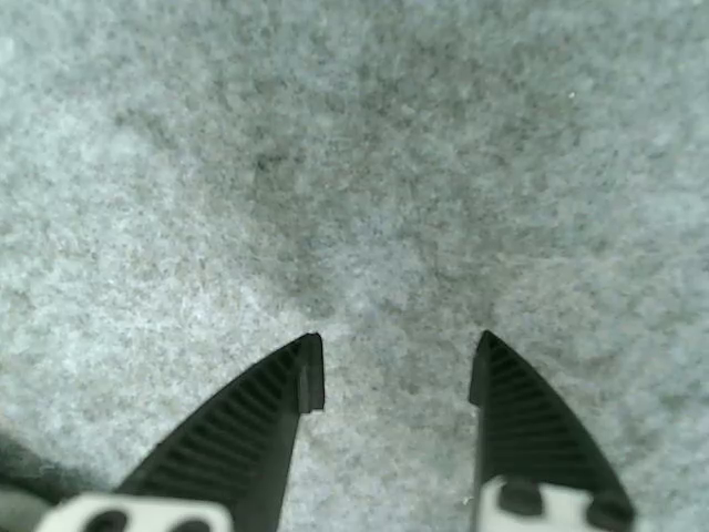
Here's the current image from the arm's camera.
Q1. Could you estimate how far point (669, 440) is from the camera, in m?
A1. Its depth is about 0.173 m.

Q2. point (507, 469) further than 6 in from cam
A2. Nope

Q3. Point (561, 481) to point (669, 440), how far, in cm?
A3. Roughly 12.4 cm.

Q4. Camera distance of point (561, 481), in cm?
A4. Maybe 8.0 cm.

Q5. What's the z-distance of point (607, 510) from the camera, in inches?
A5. It's roughly 2.9 in from the lens.

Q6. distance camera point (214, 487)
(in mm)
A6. Around 82 mm.

